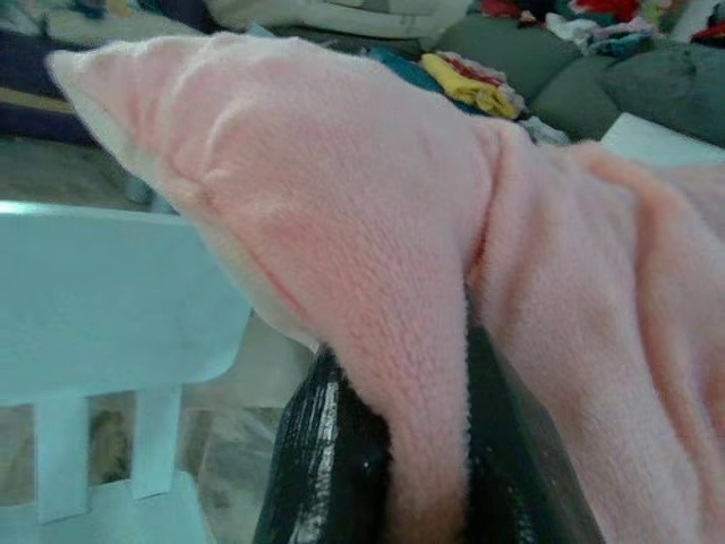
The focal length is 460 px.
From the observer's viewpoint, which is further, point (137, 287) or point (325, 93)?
point (137, 287)

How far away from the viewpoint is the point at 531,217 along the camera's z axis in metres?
0.11

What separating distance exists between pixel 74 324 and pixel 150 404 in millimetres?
137

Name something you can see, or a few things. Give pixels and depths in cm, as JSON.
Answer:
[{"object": "pink fabric", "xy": [431, 340], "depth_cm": 6.0}]

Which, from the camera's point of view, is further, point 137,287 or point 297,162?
point 137,287

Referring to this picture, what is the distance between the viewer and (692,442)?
9.0 centimetres

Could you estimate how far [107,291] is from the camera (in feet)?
1.40

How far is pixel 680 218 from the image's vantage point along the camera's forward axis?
120 mm

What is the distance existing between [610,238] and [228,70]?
96 mm

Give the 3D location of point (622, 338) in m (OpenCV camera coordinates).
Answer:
(0.052, 0.013, 0.093)

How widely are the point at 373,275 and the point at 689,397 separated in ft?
0.25

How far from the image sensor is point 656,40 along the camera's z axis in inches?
35.37

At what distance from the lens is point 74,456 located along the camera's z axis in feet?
1.63

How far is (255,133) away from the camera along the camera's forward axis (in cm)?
7.7

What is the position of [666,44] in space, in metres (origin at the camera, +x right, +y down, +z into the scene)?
(0.564, -0.434, 0.848)

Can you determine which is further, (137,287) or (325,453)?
(137,287)

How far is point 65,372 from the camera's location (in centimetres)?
44.3
